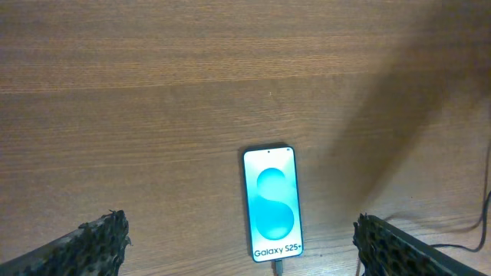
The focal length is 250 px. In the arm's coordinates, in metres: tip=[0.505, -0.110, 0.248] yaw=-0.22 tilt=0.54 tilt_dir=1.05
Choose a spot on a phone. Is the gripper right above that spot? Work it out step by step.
Phone: at (270, 167)
Where the gripper would land: (213, 172)
Gap right in the picture ≈ 0.080 m
Gap up in the picture ≈ 0.008 m
Picture right, in the arm's axes = (cos(yaw), sin(yaw)) = (cos(-0.22), sin(-0.22)) = (0.976, -0.218)
Picture up, in the arm's axes = (-sin(yaw), cos(yaw)) = (0.218, 0.976)
Move = gap right * picture right + gap up * picture up = 0.080 * (0.976, -0.218) + 0.008 * (0.218, 0.976) = (0.080, -0.010) m
Goal = tip + move = (0.505, -0.110) + (0.080, -0.010) = (0.585, -0.120) m
Length of the move = sqrt(0.080^2 + (-0.010)^2) = 0.081 m
Lined up (within 0.02 m)? 0.081 >= 0.02, so no
